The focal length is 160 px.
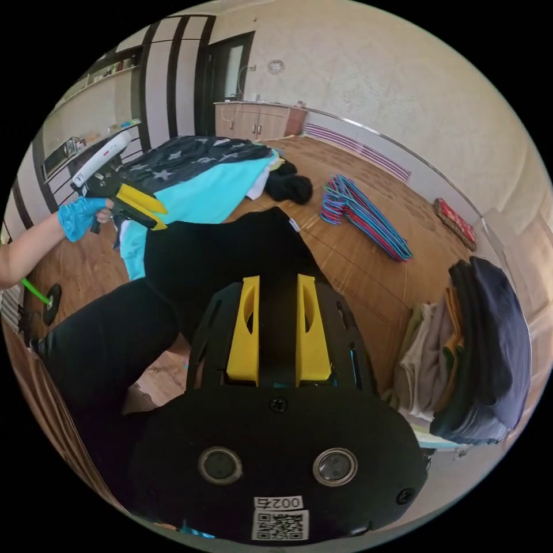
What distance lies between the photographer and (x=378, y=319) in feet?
1.28

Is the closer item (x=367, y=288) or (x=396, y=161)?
(x=367, y=288)

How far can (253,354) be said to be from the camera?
0.217ft

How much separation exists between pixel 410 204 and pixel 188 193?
1.60 metres

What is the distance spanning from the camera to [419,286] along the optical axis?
49.8cm

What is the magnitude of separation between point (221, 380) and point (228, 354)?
1.3 centimetres

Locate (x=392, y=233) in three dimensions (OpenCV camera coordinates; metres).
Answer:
(0.432, -0.180, 0.513)

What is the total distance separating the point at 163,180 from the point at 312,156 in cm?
116.6

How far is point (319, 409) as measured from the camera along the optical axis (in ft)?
0.14

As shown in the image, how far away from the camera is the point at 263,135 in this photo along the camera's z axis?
1.61 metres

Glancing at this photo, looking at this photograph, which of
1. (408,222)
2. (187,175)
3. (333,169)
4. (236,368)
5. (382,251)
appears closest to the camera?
(236,368)

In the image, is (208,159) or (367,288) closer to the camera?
(367,288)

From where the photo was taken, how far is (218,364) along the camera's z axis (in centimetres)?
6.1

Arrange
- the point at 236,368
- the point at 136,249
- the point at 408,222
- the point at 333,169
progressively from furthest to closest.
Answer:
the point at 333,169, the point at 408,222, the point at 136,249, the point at 236,368

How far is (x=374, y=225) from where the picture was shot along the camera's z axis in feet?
1.70

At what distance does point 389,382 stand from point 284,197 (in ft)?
2.27

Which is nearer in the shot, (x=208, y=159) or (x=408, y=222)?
(x=208, y=159)

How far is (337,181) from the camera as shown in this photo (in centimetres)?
66.5

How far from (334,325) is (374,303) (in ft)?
1.36

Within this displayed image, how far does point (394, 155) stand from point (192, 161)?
2.19m

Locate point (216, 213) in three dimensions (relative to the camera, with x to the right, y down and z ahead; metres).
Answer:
(-0.199, -0.209, 0.460)

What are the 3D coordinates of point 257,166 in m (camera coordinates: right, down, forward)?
(-0.085, -0.441, 0.536)

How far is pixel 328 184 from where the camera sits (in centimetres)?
77.8
